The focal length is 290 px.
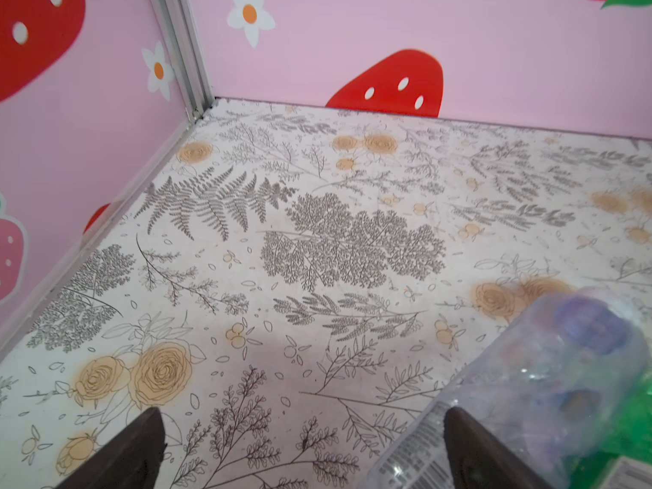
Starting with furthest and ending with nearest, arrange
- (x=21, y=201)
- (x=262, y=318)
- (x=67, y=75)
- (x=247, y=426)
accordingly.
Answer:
(x=67, y=75) > (x=21, y=201) > (x=262, y=318) > (x=247, y=426)

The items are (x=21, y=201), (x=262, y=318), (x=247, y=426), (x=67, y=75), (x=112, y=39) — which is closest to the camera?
(x=247, y=426)

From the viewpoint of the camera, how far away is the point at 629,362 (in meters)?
0.144

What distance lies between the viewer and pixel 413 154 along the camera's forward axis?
1.094 ft

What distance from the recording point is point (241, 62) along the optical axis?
41.1 cm

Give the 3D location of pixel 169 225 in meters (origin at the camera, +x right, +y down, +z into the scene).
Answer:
(-0.148, -0.016, 0.260)

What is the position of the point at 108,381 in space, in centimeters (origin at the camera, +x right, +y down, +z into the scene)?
(-14.3, 8.4, 17.4)

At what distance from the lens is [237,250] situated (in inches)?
9.59

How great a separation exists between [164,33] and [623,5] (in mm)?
504

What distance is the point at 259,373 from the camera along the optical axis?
18.0cm

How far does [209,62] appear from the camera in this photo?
0.415m

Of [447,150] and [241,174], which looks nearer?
[241,174]

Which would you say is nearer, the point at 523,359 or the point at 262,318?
the point at 523,359

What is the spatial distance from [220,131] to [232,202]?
0.426 ft

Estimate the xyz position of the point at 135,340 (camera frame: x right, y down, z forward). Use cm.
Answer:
(-13.6, 6.3, 19.2)

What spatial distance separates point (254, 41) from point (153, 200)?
0.824 ft

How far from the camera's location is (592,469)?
0.402 feet

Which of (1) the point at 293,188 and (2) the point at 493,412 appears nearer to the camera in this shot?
(2) the point at 493,412

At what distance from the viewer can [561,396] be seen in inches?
5.07

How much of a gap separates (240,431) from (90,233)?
0.850 ft

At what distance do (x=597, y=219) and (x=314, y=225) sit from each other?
0.831ft

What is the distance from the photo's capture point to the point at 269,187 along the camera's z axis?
29.6cm

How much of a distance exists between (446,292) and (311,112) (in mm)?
284
